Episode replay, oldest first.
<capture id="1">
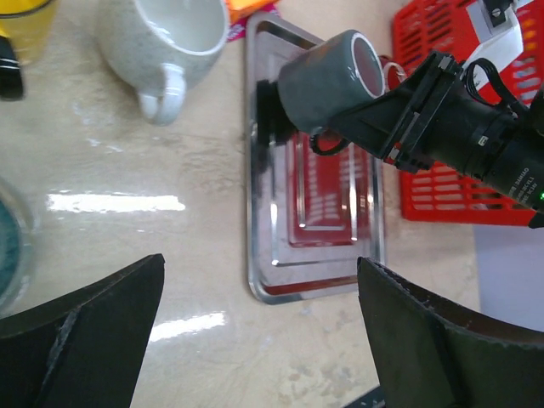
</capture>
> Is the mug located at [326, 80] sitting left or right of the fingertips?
right
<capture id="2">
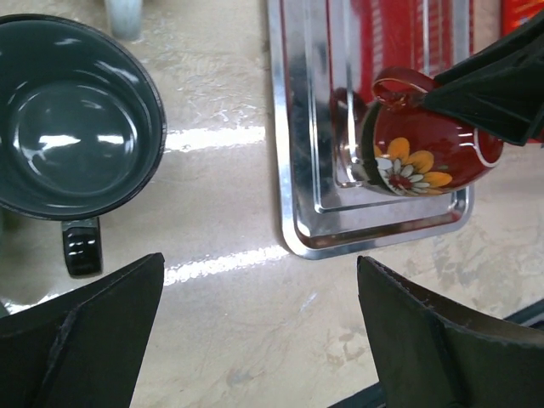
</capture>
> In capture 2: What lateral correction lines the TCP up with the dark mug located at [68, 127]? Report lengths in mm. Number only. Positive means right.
-127
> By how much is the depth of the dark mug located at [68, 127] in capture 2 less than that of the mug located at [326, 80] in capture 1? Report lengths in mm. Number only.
118
